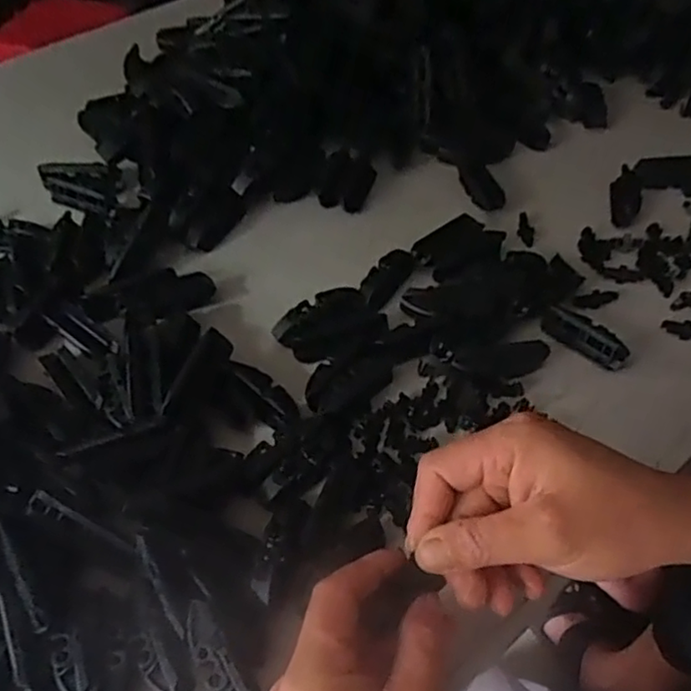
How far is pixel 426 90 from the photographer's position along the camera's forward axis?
675mm

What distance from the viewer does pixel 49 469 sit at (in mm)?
407

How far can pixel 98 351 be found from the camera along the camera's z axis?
1.612 ft

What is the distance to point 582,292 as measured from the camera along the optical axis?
0.529m

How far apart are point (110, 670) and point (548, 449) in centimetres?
25.0

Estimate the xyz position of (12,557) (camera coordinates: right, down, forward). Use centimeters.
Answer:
(-18.4, 12.2, 36.3)

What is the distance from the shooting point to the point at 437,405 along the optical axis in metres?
0.458

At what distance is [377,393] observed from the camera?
462 millimetres

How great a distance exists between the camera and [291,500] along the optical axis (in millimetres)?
393

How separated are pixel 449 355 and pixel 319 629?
0.253 meters

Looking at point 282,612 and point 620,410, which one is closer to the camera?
point 282,612

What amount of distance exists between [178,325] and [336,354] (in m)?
0.130

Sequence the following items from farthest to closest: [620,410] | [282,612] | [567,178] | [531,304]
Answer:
[567,178]
[531,304]
[620,410]
[282,612]

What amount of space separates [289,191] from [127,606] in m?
0.391

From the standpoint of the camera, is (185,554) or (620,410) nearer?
(185,554)

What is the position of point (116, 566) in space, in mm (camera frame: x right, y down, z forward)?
(-129, 129, 365)

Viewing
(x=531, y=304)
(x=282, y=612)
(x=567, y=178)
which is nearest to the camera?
(x=282, y=612)

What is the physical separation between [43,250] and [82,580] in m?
0.305

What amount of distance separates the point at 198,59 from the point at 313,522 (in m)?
0.458

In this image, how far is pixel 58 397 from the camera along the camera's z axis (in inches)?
17.96

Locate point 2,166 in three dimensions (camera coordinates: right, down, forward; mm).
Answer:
(-303, -144, 666)

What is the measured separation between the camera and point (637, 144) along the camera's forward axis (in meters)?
0.678
